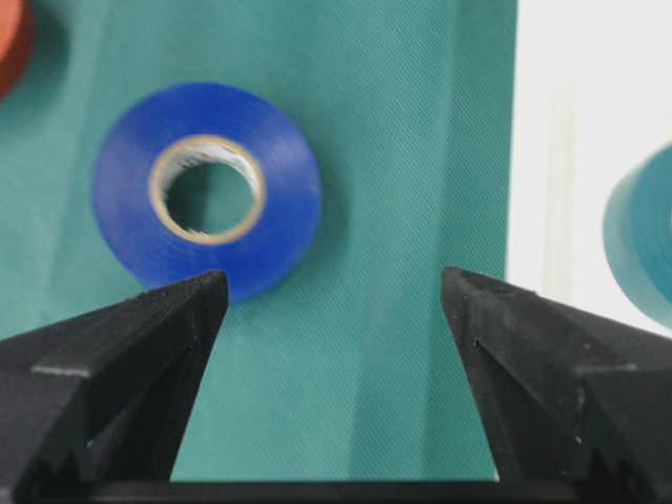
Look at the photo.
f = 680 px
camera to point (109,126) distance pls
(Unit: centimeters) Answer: Roughly 24.1cm.
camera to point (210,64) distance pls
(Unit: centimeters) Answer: Roughly 25.1cm.
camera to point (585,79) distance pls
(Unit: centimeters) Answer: Roughly 27.2cm.
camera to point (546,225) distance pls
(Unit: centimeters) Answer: Roughly 25.7cm.
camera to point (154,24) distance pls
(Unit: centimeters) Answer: Roughly 25.1cm.
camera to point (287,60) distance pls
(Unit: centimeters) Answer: Roughly 25.6cm.
